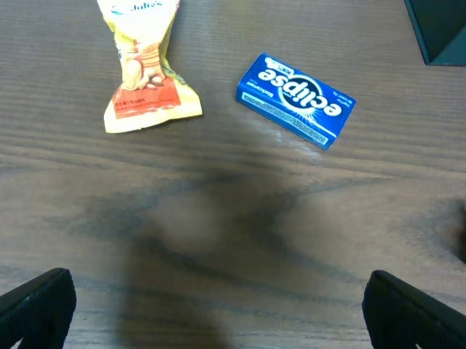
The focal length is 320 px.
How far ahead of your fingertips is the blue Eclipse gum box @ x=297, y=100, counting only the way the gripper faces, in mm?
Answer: Around 144 mm.
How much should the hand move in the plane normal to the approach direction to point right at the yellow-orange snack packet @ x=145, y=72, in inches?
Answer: Left 1.9 in, then up 1.6 in.
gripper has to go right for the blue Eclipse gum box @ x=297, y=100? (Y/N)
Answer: Y.
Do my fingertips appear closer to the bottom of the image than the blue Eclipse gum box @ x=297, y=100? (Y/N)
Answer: Y.
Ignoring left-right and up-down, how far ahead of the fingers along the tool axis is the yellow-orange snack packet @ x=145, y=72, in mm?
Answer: Around 148 mm.
